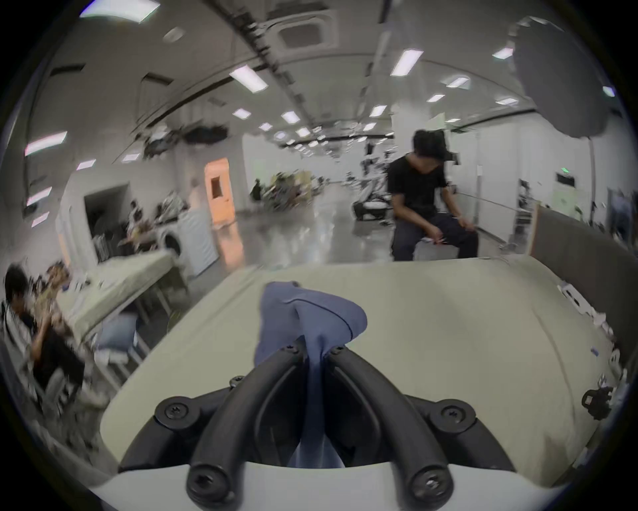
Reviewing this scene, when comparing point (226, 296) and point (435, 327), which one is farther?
point (226, 296)

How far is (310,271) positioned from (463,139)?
3.921 meters

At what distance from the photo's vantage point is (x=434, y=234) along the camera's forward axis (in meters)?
1.139

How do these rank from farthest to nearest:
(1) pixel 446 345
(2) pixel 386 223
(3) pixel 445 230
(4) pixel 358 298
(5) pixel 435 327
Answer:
(2) pixel 386 223
(3) pixel 445 230
(4) pixel 358 298
(5) pixel 435 327
(1) pixel 446 345

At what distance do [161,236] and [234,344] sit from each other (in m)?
2.346

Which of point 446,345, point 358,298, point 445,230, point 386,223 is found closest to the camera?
point 446,345

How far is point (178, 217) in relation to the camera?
1917 mm

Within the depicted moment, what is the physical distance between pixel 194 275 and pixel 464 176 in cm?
485.4

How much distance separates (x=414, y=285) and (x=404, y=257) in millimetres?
403

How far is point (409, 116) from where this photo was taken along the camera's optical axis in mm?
4272

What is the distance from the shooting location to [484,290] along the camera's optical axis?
618mm

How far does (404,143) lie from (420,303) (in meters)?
5.741

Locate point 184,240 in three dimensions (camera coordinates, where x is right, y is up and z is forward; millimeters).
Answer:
(-1663, 195, 1954)

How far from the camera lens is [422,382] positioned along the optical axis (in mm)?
359

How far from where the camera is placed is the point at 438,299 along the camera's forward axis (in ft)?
2.118

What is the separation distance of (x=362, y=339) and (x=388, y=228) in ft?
11.157

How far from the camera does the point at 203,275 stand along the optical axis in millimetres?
2328

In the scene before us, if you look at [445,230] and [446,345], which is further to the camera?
[445,230]

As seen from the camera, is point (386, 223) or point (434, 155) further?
point (386, 223)

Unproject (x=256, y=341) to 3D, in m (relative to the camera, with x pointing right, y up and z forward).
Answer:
(-0.214, -0.288, 0.576)

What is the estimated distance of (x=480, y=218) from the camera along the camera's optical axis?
248.3 centimetres

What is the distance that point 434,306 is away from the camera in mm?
620

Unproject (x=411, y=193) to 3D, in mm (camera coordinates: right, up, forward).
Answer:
(667, 458, 1214)
